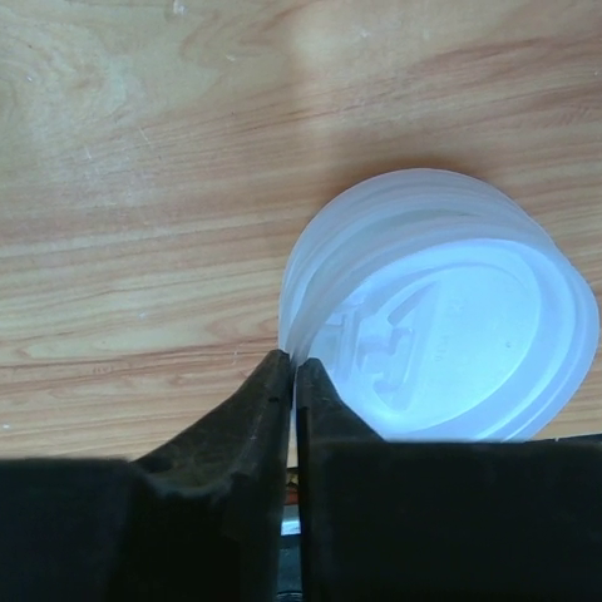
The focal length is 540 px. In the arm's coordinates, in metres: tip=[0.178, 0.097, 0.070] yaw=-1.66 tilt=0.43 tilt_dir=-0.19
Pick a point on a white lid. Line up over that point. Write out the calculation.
White lid: at (439, 304)
Going straight down, the gripper lands at: (293, 281)
Offset right in the image ≈ 0.041 m
Offset up in the image ≈ 0.015 m (measured in the arm's xy plane; from this camera angle, the point appears below the landing spot)
Image right, in the arm's axes = (cos(yaw), sin(yaw)) = (cos(-1.66), sin(-1.66)) = (-0.089, -0.996)
Image up, in the arm's axes = (-sin(yaw), cos(yaw)) = (0.996, -0.089)
Move = offset right × image right + offset up × image up = 0.041 × (-0.089, -0.996) + 0.015 × (0.996, -0.089) = (0.011, -0.042) m
New position = tip + move = (0.178, 0.097) + (0.011, -0.042) = (0.189, 0.055) m
Distance to move = √(0.011² + (-0.042)²) = 0.043 m
Already lined up (within 0.02 m)? 0.043 ≥ 0.02, so no
